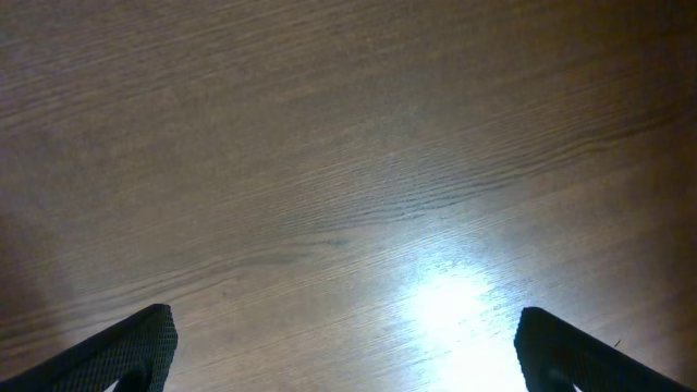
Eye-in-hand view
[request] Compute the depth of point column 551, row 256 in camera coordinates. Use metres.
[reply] 0.366 m
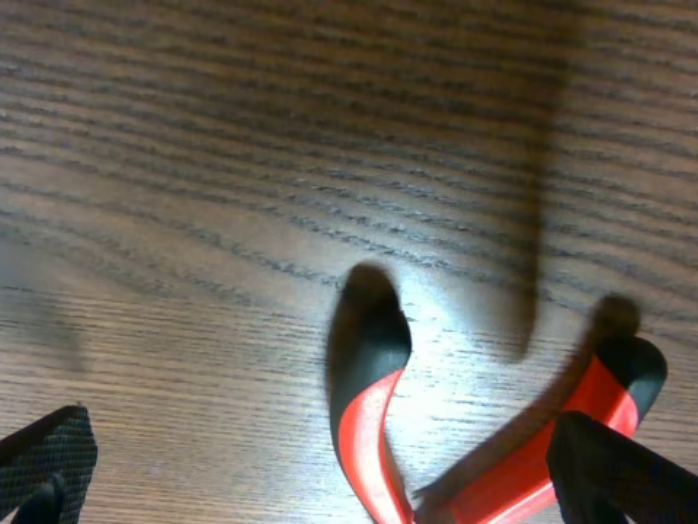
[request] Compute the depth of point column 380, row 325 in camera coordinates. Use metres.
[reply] 0.093 m
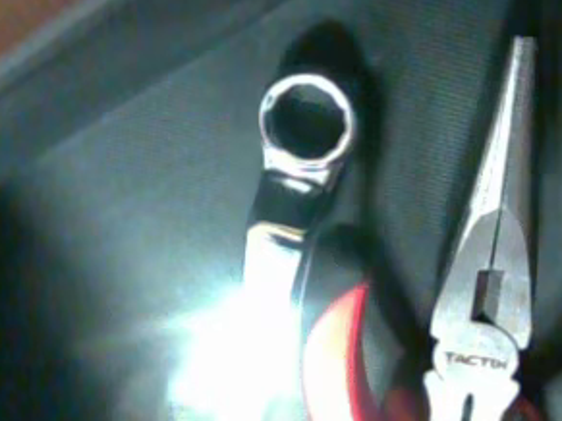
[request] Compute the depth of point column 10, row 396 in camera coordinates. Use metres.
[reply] 0.165 m
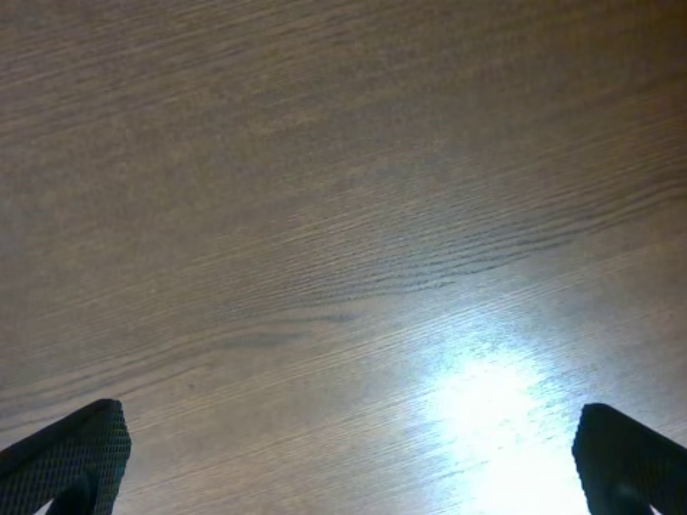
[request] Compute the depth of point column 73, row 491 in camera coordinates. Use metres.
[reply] 0.081 m
